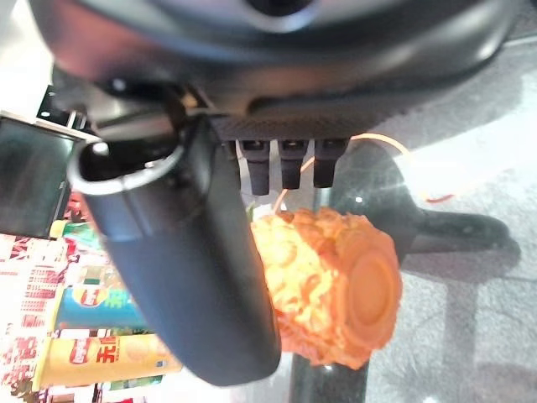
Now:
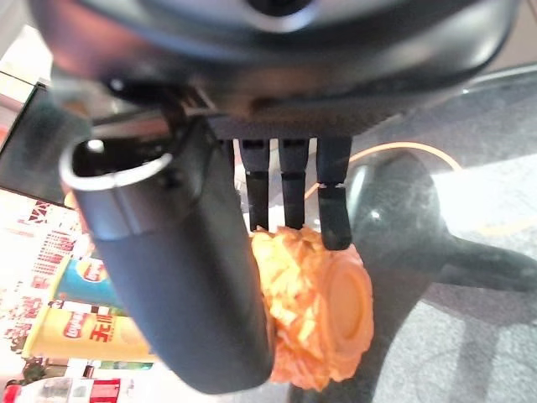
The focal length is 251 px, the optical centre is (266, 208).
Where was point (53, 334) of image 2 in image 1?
[60, 363]
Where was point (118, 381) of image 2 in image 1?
[130, 401]
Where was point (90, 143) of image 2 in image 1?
on the gripper
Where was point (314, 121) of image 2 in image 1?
on the gripper
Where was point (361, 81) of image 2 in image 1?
on the gripper
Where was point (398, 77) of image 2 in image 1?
on the gripper
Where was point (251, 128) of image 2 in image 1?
on the gripper
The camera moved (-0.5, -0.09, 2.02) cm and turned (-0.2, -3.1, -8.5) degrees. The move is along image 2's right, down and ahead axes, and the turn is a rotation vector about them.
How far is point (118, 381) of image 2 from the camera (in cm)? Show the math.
Match in image 1: (130, 401)
Lens distortion: small
Corrected for the turn = (130, 401) rotated by (0.2, 3.1, 8.5) degrees = (122, 373)
Disparity in y = 373 - 381 = -8 px, too small to triangulate
Depth by eye ~ 50.3 cm
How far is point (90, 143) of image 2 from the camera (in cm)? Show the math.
Match in image 1: it moves with the camera, so can't triangulate
Depth by eye ~ 4.8 cm
